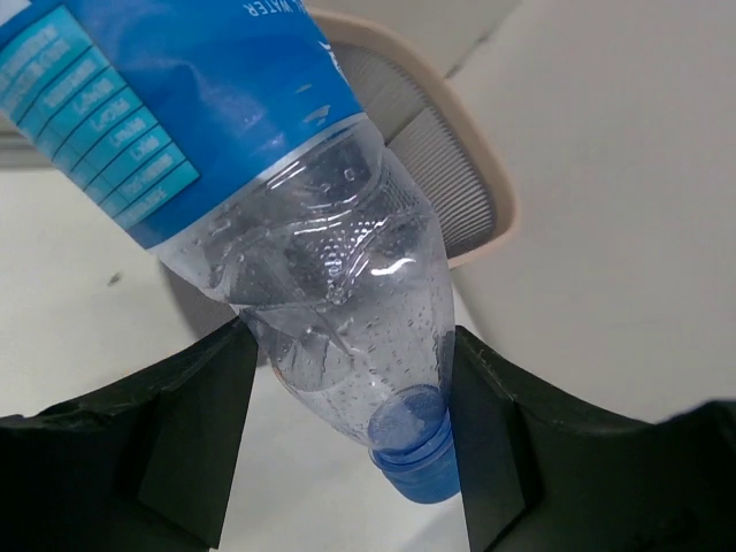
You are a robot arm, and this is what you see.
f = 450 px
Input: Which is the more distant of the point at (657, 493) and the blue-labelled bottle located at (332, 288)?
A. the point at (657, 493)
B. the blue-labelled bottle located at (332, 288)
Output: B
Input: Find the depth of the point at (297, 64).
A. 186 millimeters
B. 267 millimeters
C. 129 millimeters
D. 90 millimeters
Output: D
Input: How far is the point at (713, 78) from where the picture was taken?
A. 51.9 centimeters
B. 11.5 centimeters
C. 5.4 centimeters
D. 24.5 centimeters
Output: A
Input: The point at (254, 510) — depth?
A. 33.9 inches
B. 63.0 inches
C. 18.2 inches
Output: C
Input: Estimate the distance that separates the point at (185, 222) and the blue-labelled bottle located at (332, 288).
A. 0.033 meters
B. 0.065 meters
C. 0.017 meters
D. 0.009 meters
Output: A
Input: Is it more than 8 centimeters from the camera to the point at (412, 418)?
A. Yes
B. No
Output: A
